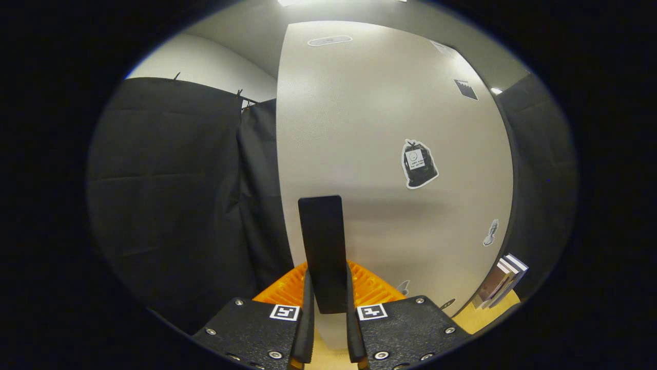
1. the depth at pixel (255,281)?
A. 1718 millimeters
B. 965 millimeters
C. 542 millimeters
B. 965 millimeters
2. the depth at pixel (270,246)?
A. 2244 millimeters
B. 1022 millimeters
B. 1022 millimeters
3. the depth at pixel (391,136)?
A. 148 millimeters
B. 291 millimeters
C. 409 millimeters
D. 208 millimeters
A. 148 millimeters
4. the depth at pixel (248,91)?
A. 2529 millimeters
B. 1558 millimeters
B. 1558 millimeters
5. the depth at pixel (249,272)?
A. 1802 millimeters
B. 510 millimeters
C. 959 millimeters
C. 959 millimeters
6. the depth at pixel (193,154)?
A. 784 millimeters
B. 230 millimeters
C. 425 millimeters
A. 784 millimeters
